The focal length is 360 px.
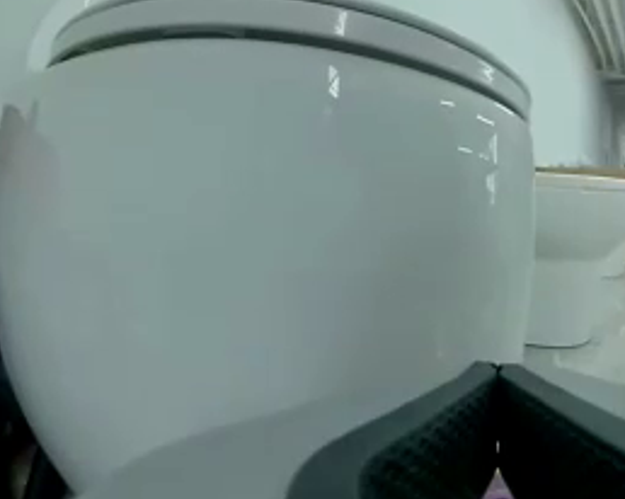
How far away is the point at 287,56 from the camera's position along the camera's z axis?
13.6cm

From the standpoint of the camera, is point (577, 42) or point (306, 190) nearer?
point (306, 190)

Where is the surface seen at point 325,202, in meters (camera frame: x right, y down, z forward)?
(0.005, -0.018, 0.143)

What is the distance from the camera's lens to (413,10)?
1.235 metres

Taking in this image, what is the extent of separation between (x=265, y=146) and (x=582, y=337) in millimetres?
970

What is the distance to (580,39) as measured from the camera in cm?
277.0

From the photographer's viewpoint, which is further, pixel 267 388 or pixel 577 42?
pixel 577 42

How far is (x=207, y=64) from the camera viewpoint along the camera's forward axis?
0.140m

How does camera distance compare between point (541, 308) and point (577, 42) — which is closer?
point (541, 308)

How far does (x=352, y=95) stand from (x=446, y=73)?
47 mm

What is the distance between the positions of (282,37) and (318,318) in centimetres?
11.0

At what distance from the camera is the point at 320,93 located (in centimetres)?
13.7

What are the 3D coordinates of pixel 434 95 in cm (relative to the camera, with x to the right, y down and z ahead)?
(4.8, -6.6, 14.3)

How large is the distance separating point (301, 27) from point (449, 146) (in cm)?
7.8

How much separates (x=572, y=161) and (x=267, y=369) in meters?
3.736

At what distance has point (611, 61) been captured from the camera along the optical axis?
3258mm

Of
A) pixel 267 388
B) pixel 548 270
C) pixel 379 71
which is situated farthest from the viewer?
pixel 548 270

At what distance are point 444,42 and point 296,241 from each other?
10.7cm

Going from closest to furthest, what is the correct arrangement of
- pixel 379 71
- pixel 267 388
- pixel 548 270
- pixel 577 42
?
pixel 379 71 → pixel 267 388 → pixel 548 270 → pixel 577 42

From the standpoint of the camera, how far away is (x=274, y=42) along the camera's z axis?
13.7 centimetres

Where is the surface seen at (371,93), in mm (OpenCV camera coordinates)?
(20, -61, 138)

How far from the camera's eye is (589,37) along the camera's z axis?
9.730ft

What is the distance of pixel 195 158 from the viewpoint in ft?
0.469
